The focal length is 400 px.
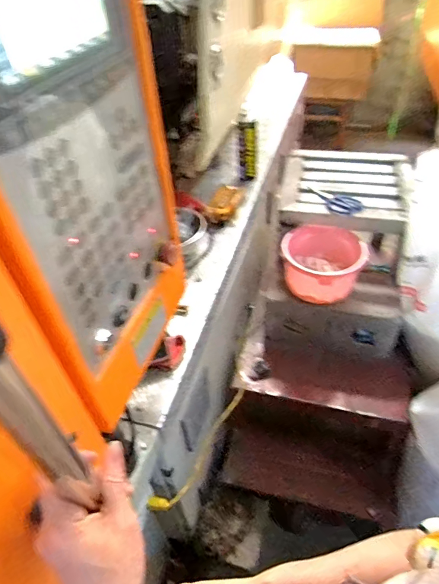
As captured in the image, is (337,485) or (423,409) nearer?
(423,409)

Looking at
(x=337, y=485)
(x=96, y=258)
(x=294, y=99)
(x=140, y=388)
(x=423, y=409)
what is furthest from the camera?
(x=294, y=99)

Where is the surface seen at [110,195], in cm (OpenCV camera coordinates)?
(-12.3, -10.9, 44.6)

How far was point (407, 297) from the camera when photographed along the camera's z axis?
1.08 meters

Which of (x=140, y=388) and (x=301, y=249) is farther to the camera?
(x=301, y=249)

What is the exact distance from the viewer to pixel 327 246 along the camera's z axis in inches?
46.26

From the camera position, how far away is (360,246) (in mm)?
1102

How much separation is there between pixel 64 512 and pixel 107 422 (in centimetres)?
24.9

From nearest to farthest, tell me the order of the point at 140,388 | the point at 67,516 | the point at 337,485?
1. the point at 67,516
2. the point at 140,388
3. the point at 337,485

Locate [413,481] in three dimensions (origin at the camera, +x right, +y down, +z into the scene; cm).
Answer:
(49.8, 48.6, 101.4)

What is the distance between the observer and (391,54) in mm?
2381

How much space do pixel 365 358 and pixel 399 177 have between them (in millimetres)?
594

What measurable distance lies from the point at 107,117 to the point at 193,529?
1.06 metres

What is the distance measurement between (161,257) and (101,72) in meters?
0.26

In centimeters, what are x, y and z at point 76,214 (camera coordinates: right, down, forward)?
(-14.1, -7.7, 39.2)

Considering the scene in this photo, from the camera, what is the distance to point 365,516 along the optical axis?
109.2cm

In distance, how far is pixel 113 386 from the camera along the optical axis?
50.7cm

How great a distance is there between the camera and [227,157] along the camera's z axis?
4.134 ft

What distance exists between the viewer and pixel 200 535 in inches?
42.68

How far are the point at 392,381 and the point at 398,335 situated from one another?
0.13 m

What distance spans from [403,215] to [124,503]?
1000 millimetres

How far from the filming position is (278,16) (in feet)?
5.11

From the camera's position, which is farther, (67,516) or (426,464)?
(426,464)
